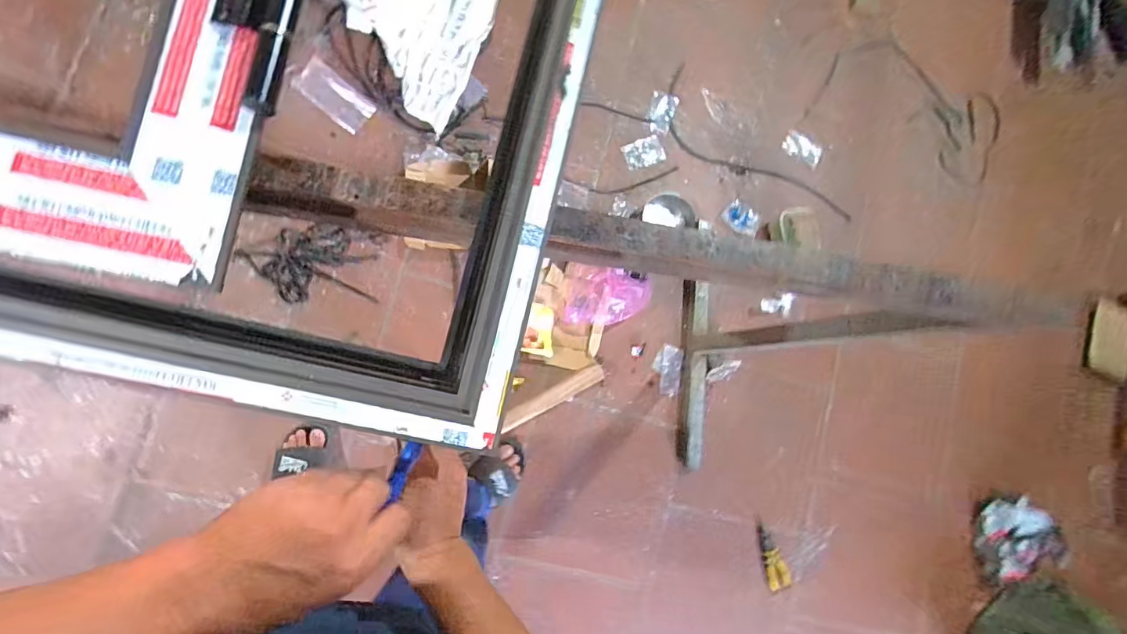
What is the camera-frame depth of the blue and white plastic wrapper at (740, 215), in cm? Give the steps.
Edges: (725, 207), (758, 229)
True size parallel to the image plane ≈ 10.9 cm
Size in the image = √((758 - 725)² + (229 - 207)²) = 40 px
Focal length ≈ 510 px
Depth = focal length · true size / size in the image = 510 · 10.9 / 40 = 139.0 cm
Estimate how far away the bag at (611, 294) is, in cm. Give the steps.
Edges: (564, 294), (651, 294)
True size parallel to the image plane ≈ 22.0 cm
Size in the image = 651 - 564 = 87 px
Depth = focal length · true size / size in the image = 510 · 22.0 / 87 = 129.0 cm
